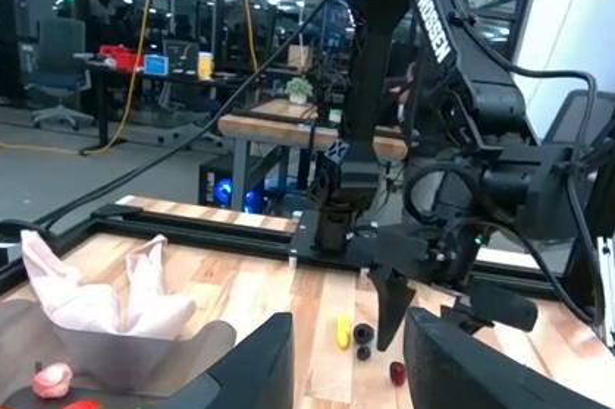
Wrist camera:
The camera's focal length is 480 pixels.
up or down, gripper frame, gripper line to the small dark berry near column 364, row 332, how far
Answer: 8.4in down
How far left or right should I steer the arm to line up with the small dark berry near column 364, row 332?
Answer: 2.3in to the right
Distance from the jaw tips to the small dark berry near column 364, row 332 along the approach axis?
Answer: 14.5in
